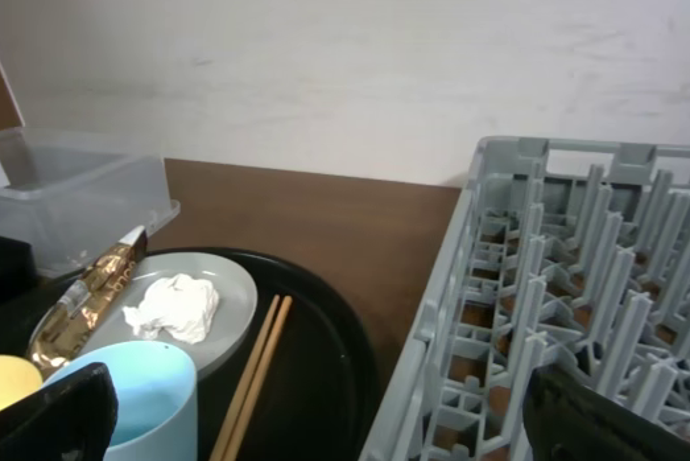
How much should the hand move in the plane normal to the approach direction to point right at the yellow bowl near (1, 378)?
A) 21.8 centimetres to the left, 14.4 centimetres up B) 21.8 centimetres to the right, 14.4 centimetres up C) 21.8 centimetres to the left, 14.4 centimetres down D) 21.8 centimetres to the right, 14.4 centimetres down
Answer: C
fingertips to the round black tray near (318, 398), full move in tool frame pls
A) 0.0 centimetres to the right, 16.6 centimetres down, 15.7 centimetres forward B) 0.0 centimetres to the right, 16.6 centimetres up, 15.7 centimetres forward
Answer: A
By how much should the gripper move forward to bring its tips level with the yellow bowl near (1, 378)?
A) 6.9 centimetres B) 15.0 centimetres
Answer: B
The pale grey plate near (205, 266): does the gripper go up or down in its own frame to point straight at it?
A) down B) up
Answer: A
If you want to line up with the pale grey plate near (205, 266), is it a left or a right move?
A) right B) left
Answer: B
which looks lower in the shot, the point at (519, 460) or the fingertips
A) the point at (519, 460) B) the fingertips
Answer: A
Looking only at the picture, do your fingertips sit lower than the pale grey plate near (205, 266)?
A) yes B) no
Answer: A
